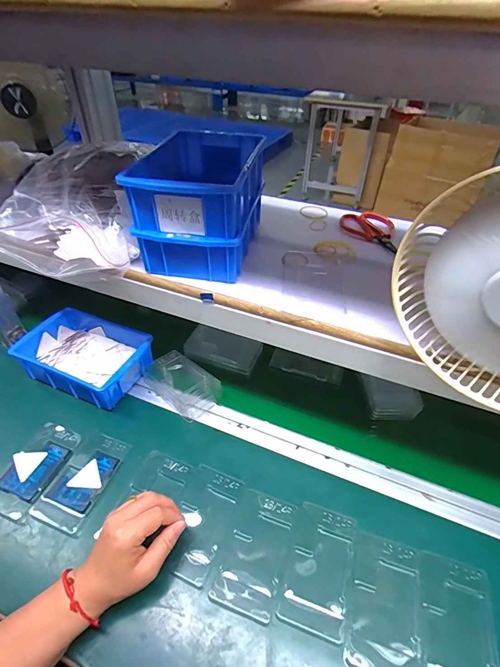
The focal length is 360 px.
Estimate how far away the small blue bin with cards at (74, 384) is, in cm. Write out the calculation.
Edge pixels: (26, 333), (136, 381)
Actual span ≈ 21.1 cm
Span in pixels = √((136 − 26)² + (381 − 333)²) = 120 px
Distance from the camera = focal length × actual span / span in pixels = 360 × 21.1 / 120 = 63.3 cm
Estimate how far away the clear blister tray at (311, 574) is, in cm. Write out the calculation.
Edge pixels: (334, 512), (308, 632)
Actual span ≈ 14.4 cm
Span in pixels = √((334 − 308)² + (632 − 512)²) = 123 px
Distance from the camera = focal length × actual span / span in pixels = 360 × 14.4 / 123 = 42.1 cm
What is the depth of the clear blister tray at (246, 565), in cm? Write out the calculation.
Edge pixels: (275, 498), (237, 613)
Actual span ≈ 14.6 cm
Span in pixels = √((275 − 237)² + (613 − 498)²) = 121 px
Distance from the camera = focal length × actual span / span in pixels = 360 × 14.6 / 121 = 43.4 cm
